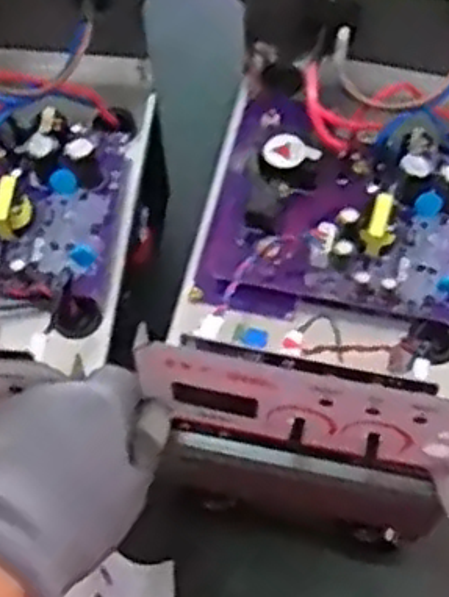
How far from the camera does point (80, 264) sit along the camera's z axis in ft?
1.576

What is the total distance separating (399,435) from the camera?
416 mm

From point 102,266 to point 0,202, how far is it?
0.059 metres

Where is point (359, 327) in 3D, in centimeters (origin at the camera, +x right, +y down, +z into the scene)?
(6.8, 1.5, 47.2)

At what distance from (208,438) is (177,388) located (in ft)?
0.186

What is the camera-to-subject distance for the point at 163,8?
2.430ft

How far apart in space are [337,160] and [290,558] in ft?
0.756

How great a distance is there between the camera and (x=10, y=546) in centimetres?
35.7

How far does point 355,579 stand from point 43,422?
24.3 cm

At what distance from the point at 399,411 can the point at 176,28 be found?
455 millimetres

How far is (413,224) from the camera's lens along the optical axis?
0.482 meters

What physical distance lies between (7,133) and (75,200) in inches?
1.99

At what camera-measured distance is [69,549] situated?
0.363m

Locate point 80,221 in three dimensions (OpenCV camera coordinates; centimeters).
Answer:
(-7.4, -4.0, 49.4)

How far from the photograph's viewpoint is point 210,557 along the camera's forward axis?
1.802ft

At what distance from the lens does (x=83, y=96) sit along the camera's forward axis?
52.4cm

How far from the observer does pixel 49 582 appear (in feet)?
1.177

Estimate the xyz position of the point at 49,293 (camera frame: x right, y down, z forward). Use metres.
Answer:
(-0.086, -0.002, 0.471)
